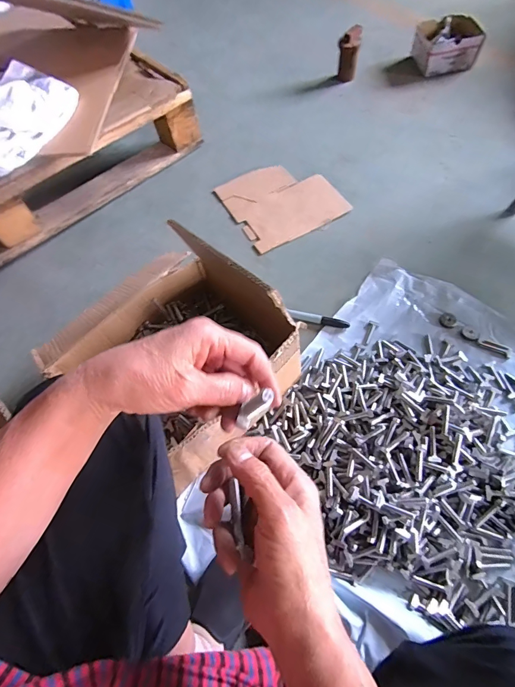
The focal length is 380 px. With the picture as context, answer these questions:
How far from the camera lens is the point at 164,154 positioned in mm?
1063

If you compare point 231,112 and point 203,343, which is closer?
point 203,343

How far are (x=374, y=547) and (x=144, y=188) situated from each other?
978mm

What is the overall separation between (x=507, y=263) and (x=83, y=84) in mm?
1068

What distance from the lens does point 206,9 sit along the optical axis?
1.56m

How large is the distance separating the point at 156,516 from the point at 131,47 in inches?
47.74

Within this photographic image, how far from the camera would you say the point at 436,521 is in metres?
0.57

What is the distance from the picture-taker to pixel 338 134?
1056 millimetres

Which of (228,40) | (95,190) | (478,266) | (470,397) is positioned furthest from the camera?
(228,40)

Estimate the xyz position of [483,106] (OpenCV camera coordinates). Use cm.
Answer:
(63.2, -66.2, 106.1)

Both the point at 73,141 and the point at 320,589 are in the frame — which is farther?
the point at 73,141

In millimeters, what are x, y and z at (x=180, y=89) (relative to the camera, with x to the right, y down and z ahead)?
(-193, -638, 951)

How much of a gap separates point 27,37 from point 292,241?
1018 millimetres

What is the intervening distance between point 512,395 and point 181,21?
6.048 ft

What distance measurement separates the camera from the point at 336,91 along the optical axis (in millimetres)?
1166

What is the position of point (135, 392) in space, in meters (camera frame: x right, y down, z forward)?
(-0.076, 0.030, 0.237)

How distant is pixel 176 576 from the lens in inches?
15.13

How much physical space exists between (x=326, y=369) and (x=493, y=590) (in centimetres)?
40.3

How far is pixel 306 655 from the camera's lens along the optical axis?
205mm

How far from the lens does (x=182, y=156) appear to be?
3.505 ft

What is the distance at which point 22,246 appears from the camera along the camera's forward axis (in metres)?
0.93

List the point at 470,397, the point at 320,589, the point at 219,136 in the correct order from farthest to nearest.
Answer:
the point at 219,136 → the point at 470,397 → the point at 320,589

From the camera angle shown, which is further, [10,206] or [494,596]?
[10,206]
